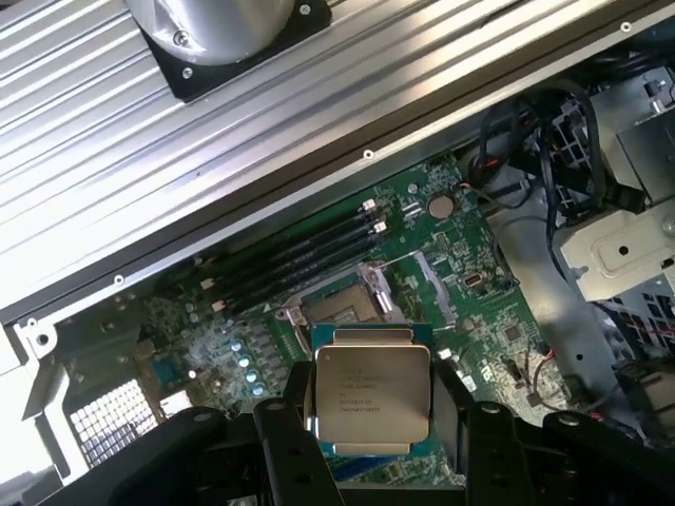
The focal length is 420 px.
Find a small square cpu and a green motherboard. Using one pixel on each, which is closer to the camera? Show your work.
Small square cpu: at (373, 368), depth ≈ 13.7 cm
Green motherboard: at (402, 252), depth ≈ 34.9 cm
Compare the depths: 13.7 < 34.9
Closer to the camera: small square cpu
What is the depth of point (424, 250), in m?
0.348
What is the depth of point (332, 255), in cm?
34.9
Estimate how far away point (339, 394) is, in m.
0.137
